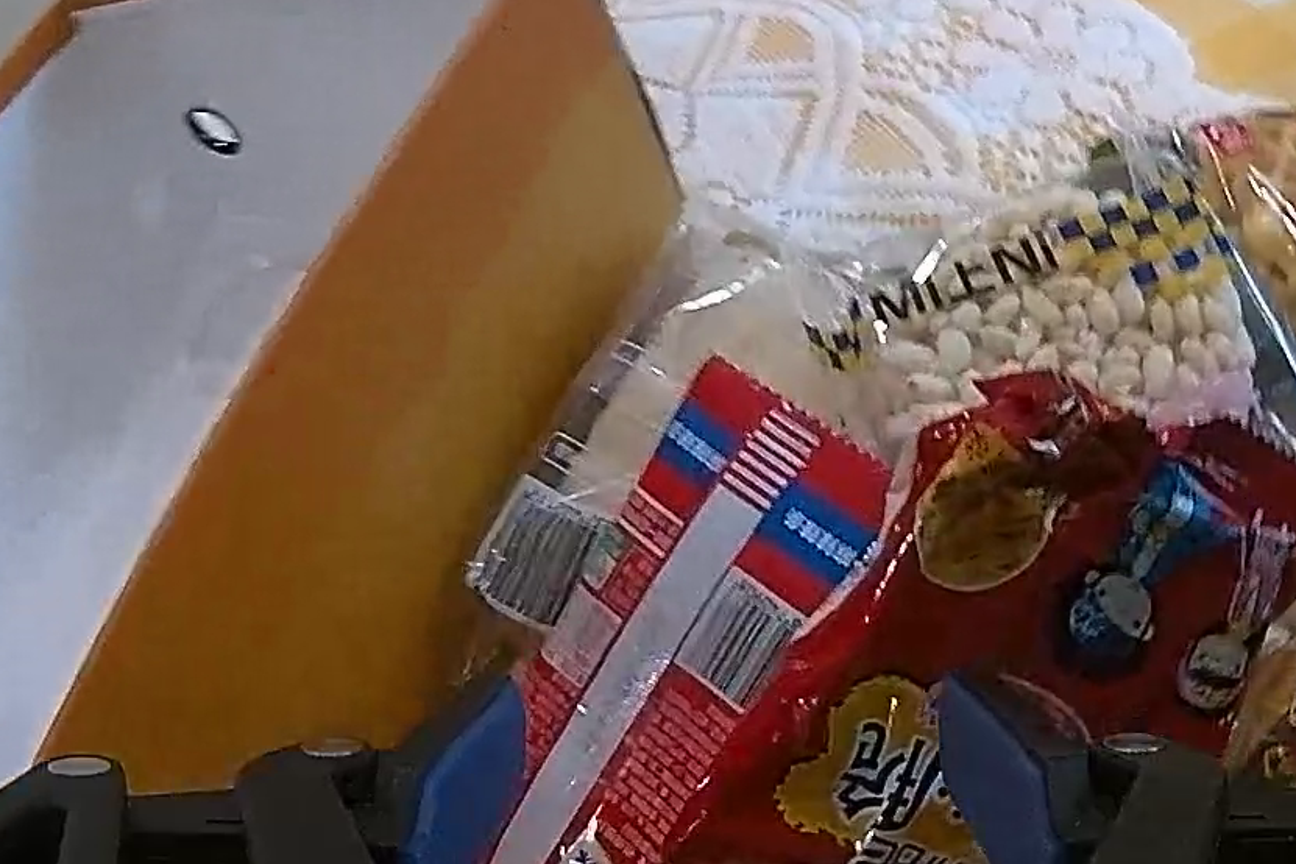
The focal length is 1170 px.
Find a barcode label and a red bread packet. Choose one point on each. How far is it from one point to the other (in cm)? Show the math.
Barcode label: at (736, 640), depth ~ 21.2 cm
Red bread packet: at (1083, 555), depth ~ 17.9 cm
Difference in the image plane ~ 5.8 cm
Depth difference = 21.2 - 17.9 = 3.3 cm
Distance = sqrt(difference in the image plane**2 + depth difference**2) = sqrt(5.8**2 + 3.3**2) = 6.7 cm
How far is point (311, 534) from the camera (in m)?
0.203
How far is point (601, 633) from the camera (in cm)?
22.4
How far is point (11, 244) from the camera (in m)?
0.333
